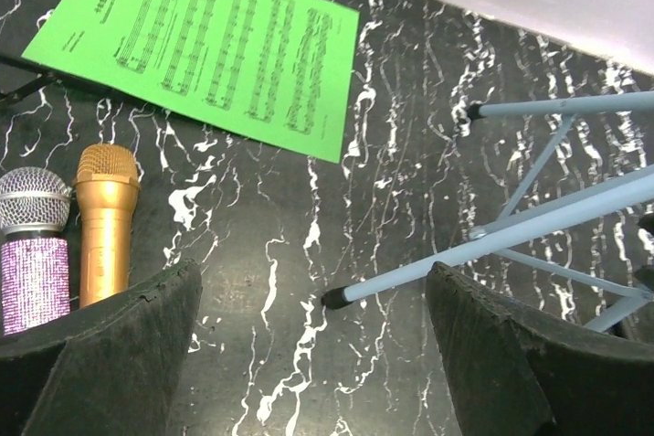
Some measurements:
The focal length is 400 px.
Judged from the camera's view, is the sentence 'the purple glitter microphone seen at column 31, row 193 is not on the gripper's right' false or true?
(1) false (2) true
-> 2
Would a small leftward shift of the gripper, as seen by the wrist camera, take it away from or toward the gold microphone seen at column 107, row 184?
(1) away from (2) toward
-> 2
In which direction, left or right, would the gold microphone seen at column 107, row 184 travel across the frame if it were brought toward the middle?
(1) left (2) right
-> 2
